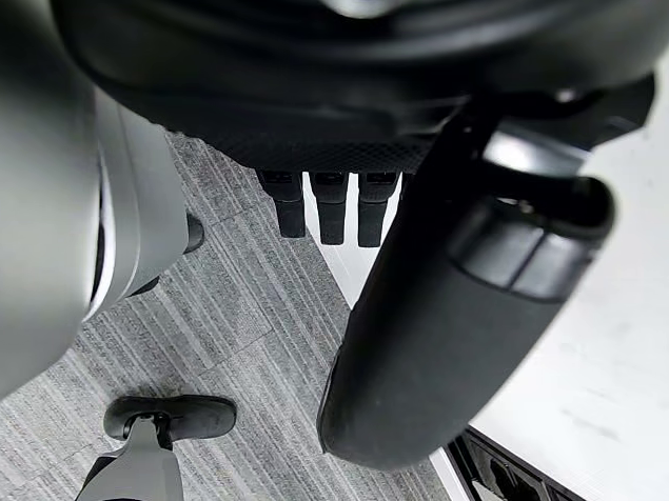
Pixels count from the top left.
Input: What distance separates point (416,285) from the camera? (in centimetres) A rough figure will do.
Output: About 5 cm
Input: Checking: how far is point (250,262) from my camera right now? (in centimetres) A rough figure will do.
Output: About 55 cm
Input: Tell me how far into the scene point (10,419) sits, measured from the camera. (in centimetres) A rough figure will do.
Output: About 45 cm
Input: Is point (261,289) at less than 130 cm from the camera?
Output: Yep
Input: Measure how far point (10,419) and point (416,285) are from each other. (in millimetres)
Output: About 673 mm
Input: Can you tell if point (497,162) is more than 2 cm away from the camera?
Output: Yep
